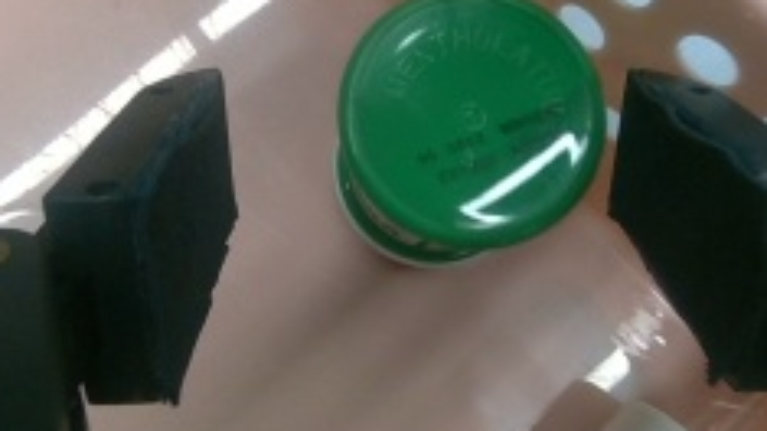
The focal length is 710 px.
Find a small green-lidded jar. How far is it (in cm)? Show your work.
Pixel: (471, 99)
Edges: (341, 125), (602, 125)
Span in the image = 602 − 341 = 261 px
Actual span ≈ 3.8 cm
Distance = focal length × actual span ÷ span in the image = 710 × 3.8 ÷ 261 = 10.3 cm
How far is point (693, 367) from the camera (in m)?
0.154
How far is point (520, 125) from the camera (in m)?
0.103
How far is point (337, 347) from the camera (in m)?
0.149
